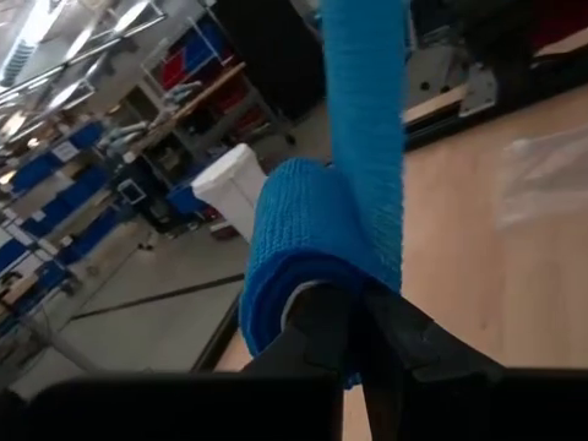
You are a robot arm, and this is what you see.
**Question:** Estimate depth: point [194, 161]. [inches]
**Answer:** That's 142.5 inches.

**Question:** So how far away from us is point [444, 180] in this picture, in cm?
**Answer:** It's about 49.9 centimeters away.

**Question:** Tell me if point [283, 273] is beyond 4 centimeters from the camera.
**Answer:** yes

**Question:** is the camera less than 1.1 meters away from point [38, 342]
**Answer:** no

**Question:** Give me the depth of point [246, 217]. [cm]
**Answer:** About 258.9 centimeters.

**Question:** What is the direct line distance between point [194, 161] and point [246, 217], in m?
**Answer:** approx 1.295 meters

